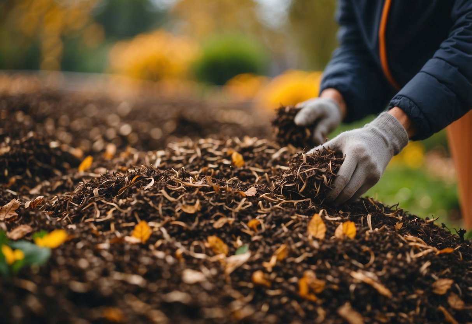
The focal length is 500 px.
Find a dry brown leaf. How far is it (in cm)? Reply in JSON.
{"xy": [371, 283], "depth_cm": 74.6}
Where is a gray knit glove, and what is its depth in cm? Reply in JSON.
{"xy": [365, 155], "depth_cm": 89.2}
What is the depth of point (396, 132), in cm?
93.6
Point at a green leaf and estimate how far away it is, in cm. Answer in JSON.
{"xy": [32, 252], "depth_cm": 69.4}
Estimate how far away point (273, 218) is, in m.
0.840
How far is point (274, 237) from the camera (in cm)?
80.8
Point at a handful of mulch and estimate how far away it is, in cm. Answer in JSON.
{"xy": [310, 175], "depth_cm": 89.1}
